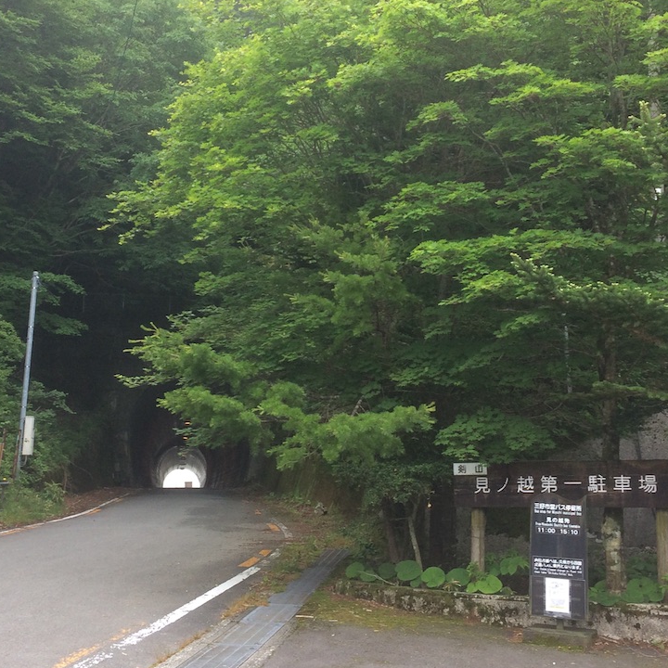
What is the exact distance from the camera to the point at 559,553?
8441 mm

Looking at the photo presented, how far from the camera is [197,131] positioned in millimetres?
12825

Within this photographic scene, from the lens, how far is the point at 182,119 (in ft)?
43.4

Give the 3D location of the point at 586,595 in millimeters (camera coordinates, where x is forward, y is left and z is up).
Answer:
(8345, -2616, -2702)

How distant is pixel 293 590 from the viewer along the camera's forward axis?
10.1m

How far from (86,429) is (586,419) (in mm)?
21246

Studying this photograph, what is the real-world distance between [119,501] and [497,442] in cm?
1663

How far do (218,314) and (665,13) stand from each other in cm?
749

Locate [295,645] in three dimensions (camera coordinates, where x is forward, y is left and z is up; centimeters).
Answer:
(769, 37, -299)

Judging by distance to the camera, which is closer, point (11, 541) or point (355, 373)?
point (355, 373)

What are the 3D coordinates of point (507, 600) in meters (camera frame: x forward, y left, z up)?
(9.03, -1.94, -2.99)

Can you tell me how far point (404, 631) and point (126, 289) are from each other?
23.4 m

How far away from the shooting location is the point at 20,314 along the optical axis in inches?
941

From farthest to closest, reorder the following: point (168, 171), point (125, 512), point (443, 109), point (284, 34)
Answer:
1. point (125, 512)
2. point (168, 171)
3. point (284, 34)
4. point (443, 109)

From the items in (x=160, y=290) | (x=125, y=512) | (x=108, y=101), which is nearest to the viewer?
(x=125, y=512)

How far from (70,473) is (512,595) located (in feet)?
60.8

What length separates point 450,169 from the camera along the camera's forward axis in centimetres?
1036

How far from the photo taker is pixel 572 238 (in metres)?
8.08

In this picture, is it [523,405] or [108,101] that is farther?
[108,101]

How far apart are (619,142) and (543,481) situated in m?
3.93

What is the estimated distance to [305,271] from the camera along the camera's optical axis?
11.1m

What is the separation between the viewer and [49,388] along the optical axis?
27.8m

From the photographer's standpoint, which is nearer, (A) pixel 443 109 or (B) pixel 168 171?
(A) pixel 443 109
